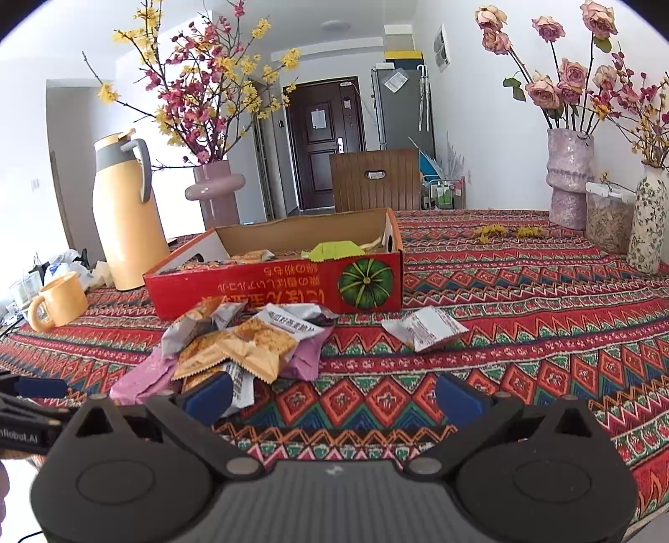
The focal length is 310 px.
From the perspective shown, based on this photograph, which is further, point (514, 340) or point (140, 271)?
point (140, 271)

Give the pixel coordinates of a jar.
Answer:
(608, 216)

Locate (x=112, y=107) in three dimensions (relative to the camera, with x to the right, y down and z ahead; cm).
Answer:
(-253.4, -221.2, 231.9)

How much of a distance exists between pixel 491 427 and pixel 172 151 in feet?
10.351

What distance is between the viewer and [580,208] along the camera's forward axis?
544mm

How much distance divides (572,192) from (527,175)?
597 millimetres

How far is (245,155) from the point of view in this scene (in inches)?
122.47

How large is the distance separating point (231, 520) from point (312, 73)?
198.79 inches

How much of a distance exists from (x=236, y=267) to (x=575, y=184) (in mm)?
721

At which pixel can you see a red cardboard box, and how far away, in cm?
(275, 287), 34.0 cm

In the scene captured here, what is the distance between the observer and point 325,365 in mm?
274

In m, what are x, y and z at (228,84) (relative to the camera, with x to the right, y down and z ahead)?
(-0.251, -0.508, 0.565)

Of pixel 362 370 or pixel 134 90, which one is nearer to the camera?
pixel 362 370

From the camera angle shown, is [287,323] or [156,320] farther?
[156,320]

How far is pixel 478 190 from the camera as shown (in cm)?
166.0

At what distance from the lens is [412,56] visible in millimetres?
2445

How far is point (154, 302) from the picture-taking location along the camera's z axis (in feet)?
1.220

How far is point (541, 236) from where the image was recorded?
1.730 ft

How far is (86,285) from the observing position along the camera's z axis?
0.555m
